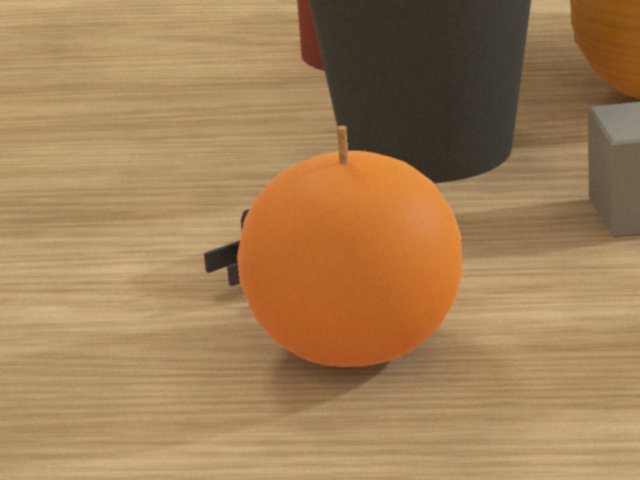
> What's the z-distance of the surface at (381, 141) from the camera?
About 62.0 cm
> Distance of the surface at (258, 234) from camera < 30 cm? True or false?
False
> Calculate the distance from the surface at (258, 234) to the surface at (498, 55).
About 15.2 cm
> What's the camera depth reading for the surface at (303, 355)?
About 49.8 cm
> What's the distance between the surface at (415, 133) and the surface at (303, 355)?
About 13.8 cm
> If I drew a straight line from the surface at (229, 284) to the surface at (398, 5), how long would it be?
About 11.1 cm
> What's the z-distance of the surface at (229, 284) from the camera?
About 54.7 cm
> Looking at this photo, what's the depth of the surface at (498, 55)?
About 60.8 cm
